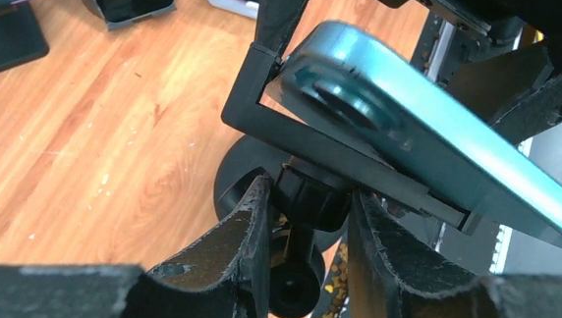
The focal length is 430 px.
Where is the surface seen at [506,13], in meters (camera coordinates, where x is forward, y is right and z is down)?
(0.152, 0.086, -0.056)

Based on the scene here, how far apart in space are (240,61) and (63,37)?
0.172 m

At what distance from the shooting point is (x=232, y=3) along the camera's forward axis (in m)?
0.416

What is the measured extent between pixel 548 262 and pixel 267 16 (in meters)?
0.394

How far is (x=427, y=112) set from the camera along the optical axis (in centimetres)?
7.3

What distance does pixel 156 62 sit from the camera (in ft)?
1.396

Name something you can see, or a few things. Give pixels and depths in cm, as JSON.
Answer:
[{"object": "black plastic phone stand", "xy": [333, 152], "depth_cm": 12.5}, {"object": "slim teal-backed phone", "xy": [444, 156], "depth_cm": 8.1}]

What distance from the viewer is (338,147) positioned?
12.5cm

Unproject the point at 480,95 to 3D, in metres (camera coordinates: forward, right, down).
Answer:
(0.155, 0.076, -0.024)

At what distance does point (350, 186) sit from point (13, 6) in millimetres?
348

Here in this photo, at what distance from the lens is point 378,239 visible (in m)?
0.092

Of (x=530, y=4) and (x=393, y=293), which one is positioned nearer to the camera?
(x=393, y=293)

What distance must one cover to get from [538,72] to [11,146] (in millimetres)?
411

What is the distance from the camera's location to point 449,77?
446 millimetres

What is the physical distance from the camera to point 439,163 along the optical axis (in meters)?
0.088

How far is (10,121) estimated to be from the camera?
0.396 metres

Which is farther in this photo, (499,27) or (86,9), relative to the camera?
(86,9)

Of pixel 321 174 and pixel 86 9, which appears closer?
pixel 321 174
